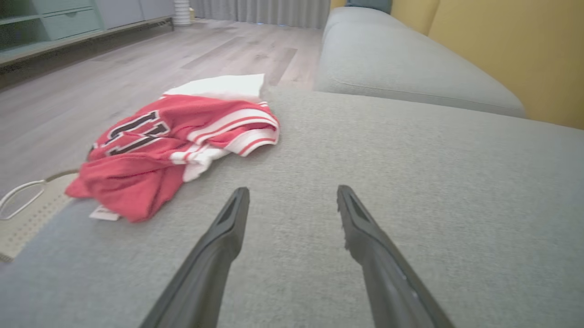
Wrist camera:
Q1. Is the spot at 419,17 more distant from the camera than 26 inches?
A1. Yes

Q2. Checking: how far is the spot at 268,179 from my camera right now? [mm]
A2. 222

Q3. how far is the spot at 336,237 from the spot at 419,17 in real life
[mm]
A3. 1867

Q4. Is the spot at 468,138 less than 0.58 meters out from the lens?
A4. Yes

